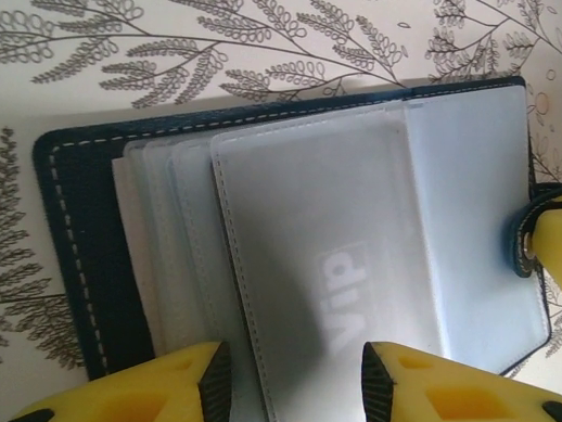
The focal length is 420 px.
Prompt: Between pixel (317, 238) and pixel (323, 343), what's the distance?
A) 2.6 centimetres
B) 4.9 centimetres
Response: A

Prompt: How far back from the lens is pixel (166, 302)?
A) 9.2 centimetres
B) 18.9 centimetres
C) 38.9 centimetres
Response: A

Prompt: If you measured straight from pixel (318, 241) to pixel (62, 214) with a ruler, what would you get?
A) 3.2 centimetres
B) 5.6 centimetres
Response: B

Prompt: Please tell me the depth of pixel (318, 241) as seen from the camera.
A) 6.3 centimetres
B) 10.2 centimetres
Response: B

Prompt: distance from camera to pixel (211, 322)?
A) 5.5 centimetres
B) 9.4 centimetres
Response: B

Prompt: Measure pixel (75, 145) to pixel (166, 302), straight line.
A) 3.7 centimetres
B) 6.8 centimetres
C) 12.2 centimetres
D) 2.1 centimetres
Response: A

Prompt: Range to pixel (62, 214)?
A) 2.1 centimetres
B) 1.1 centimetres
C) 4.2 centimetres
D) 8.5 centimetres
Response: D

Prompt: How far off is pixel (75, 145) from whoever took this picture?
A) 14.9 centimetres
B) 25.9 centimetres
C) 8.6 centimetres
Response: C

